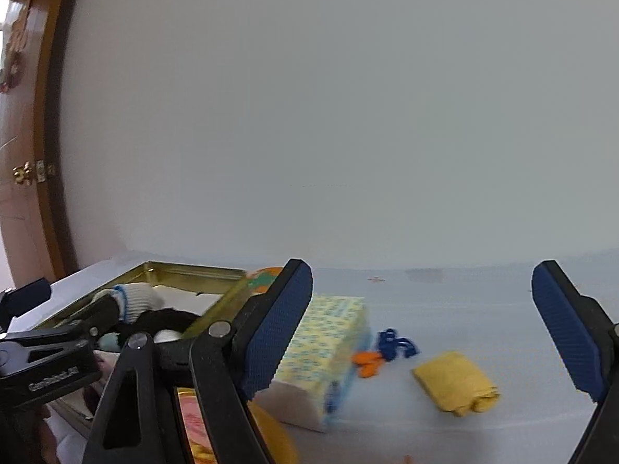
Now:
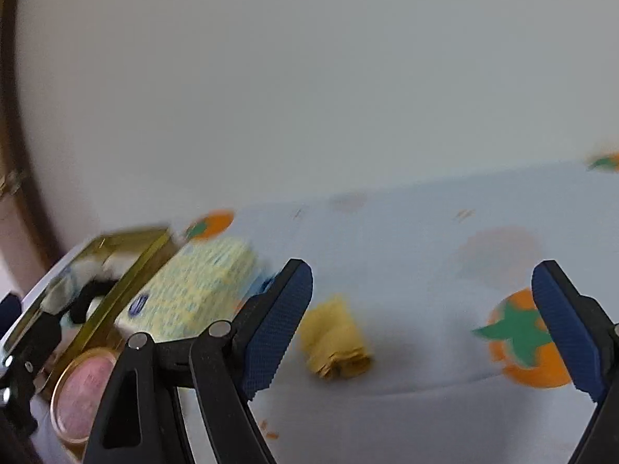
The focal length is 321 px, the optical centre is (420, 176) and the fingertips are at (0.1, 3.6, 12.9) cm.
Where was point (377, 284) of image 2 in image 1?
[479, 343]
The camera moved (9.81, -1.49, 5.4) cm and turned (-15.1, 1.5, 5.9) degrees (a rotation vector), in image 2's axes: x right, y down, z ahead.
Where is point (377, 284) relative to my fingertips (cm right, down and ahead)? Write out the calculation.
In image 1: (479, 343)
Lens distortion: too large to triangulate
Depth ≈ 26.7 cm
Right of the camera ≈ -3.7 cm
Down from the camera ≈ 9.5 cm
Offset = (right, down, depth) − fingertips = (-3.7, 9.5, 26.7) − (0.1, 3.6, 12.9) = (-3.8, 5.9, 13.8) cm
Between the fingers? no
